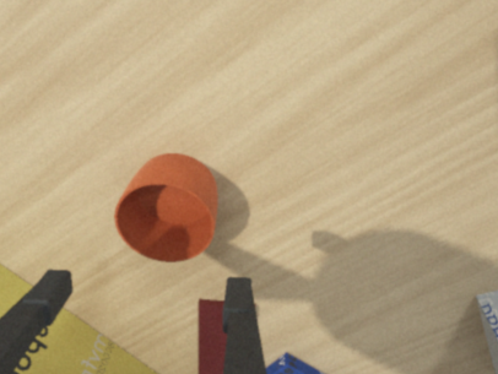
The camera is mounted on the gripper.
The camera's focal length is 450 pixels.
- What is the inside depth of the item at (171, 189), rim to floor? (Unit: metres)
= 0.025
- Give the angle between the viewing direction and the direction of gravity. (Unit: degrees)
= 34
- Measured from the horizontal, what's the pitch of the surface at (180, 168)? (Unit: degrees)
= 86
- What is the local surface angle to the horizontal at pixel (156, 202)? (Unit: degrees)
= 0
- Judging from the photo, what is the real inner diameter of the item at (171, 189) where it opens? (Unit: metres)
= 0.041
